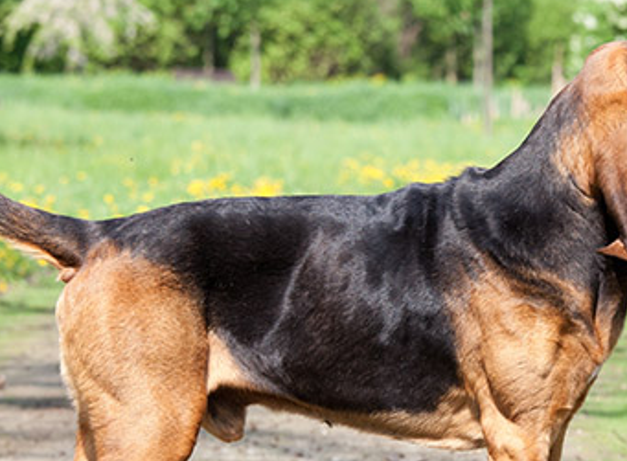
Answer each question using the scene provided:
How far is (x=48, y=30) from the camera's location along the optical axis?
54753 mm

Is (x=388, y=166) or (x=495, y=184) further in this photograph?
(x=388, y=166)

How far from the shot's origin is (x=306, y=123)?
35803 mm

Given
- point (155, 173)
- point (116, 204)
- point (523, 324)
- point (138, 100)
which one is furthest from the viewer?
point (138, 100)

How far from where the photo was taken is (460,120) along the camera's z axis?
4415cm

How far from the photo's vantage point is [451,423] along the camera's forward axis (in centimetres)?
439

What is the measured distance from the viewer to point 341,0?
72289mm

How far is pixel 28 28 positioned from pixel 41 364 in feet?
173

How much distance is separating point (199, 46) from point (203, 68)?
3.56ft

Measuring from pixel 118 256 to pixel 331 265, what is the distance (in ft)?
2.05

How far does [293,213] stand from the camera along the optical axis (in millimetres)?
4508

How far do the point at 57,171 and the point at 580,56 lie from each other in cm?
1303

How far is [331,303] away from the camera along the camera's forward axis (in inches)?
173

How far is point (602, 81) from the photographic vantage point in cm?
427

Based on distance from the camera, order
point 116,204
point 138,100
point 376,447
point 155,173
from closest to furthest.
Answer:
point 376,447 → point 116,204 → point 155,173 → point 138,100

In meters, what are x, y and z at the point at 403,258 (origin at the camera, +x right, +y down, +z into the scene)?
(0.27, 0.08, 4.42)

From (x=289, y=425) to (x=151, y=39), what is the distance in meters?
63.3

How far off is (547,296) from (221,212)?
1001mm

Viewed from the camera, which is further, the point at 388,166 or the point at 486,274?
the point at 388,166

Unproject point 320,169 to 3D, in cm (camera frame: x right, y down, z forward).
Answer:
(11, -85, 2085)

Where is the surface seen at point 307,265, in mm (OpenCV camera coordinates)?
(-16, 104, 4427)

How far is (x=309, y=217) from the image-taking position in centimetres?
450
